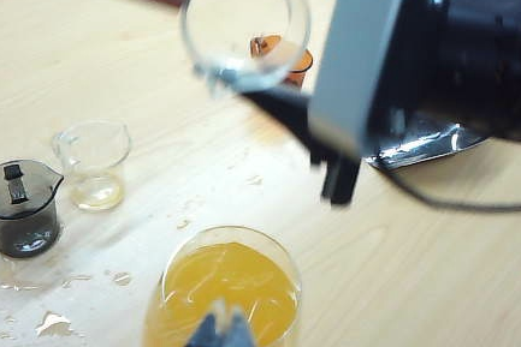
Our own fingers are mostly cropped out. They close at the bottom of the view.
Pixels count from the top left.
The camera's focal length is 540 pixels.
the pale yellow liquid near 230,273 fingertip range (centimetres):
18
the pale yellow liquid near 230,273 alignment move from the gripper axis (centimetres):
1 left; 12 down
